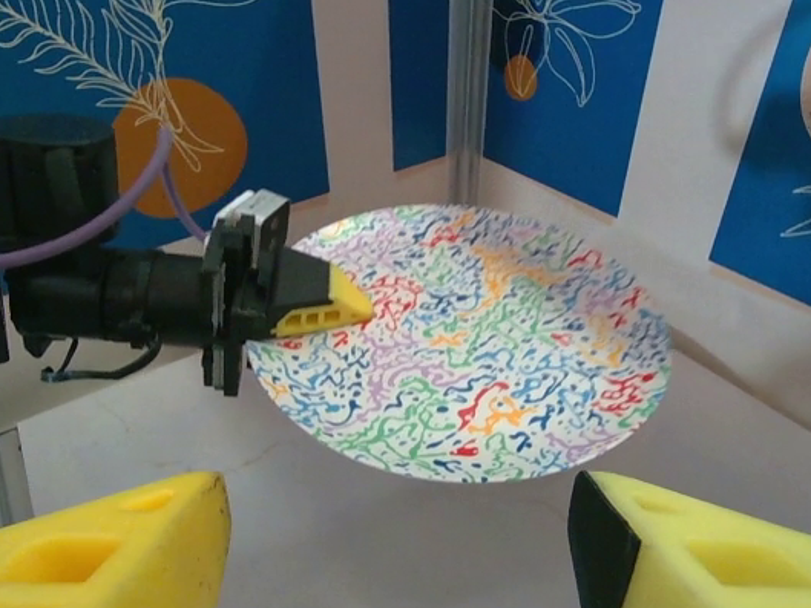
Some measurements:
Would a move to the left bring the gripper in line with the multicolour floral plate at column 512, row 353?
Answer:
no
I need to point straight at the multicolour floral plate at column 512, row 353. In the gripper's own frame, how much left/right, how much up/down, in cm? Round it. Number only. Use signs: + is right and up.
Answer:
7, -12
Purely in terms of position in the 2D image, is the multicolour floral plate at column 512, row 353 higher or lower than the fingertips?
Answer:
higher
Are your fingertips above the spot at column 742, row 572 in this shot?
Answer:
yes
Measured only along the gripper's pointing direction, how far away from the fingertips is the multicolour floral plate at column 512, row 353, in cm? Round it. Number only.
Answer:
24
